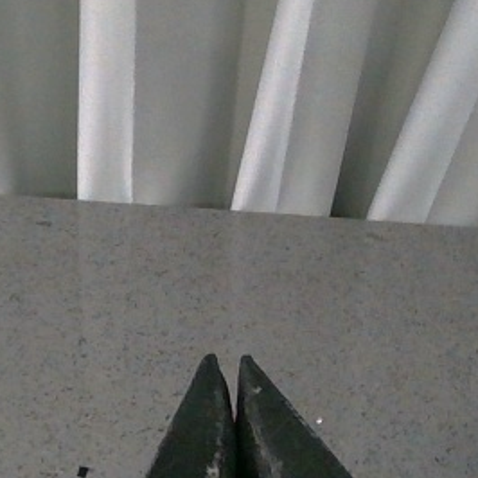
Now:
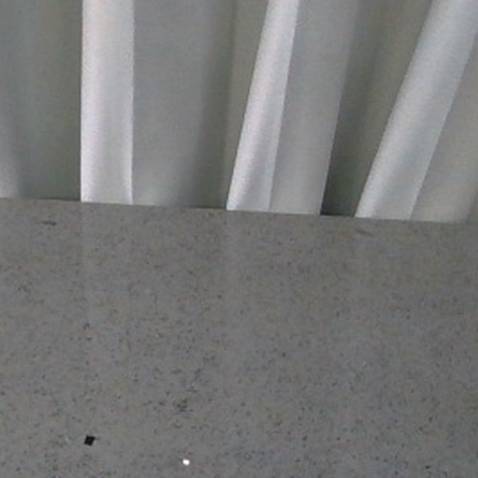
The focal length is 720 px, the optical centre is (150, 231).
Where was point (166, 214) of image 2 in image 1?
[167, 215]
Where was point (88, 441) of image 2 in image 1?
[82, 472]
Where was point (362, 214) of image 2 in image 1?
[374, 216]
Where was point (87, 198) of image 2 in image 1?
[84, 196]
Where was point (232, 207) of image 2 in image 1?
[238, 207]
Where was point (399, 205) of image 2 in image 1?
[415, 207]
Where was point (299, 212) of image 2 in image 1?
[308, 214]
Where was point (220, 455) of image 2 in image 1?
out of view
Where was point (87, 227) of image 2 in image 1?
[83, 228]
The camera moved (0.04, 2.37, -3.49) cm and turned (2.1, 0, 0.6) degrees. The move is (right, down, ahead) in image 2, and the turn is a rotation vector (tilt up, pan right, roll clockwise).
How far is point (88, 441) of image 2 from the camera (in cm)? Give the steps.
In image 1: (82, 472)
Lens distortion: small
Without the rotation = (82, 472) rotated by (-2.1, 0, -0.6) degrees = (84, 502)
Parallax in y = 502 - 441 = 61 px
Pixels from centre = 502 - 231 = 271 px
Depth = (focal length · move down - pixels from centre · move ahead) / parallax = (720 · 2.37 - 271 · (-3.49)) / 61 = (1706.4 - (-945.79)) / 61 = 2652.19 / 61 = 43.5 cm
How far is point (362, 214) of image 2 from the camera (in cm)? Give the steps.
In image 1: (374, 216)
Lens distortion: small
Without the rotation = (374, 216) rotated by (-2.1, 0, -0.6) degrees = (374, 240)
Parallax in y = 240 - 214 = 26 px
Pixels from centre = 240 - 231 = 9 px
Depth = (focal length · move down - pixels from centre · move ahead) / parallax = (720 · 2.37 - 9 · (-3.49)) / 26 = (1706.4 - (-31.41)) / 26 = 1737.81 / 26 = 66.8 cm
